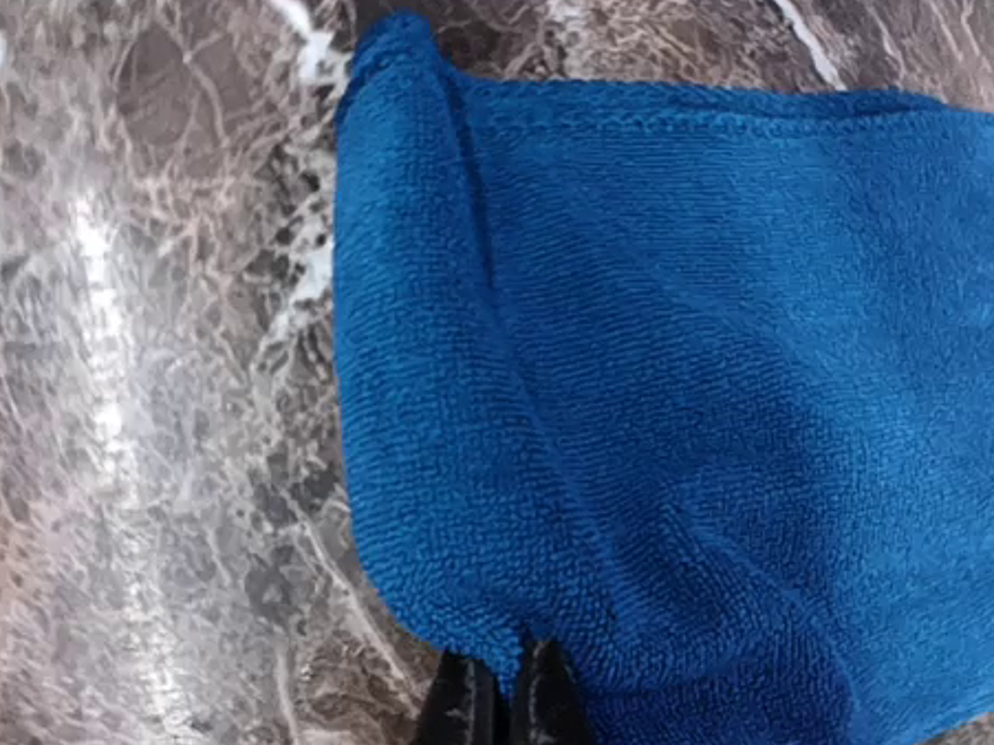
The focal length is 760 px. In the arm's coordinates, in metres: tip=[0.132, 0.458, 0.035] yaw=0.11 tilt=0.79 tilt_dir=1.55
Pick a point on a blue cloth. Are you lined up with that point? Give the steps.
Blue cloth: pixel (805, 408)
Where the gripper would land if it went straight down: (500, 673)
Offset right in the image ≈ 0.056 m
Offset up in the image ≈ 0.039 m
Image right, in the arm's axes = (cos(yaw), sin(yaw)) = (cos(0.11), sin(0.11)) = (0.994, 0.110)
Image up, in the arm's axes = (-sin(yaw), cos(yaw)) = (-0.110, 0.994)
Move = offset right · image right + offset up · image up = 0.056 · (0.994, 0.110) + 0.039 · (-0.110, 0.994) = (0.051, 0.045) m
Goal = tip + move = (0.132, 0.458) + (0.051, 0.045) = (0.183, 0.503) m
Length of the move = √(0.051² + 0.045²) = 0.068 m
Lined up (within 0.02 m)? 0.068 ≥ 0.02, so no
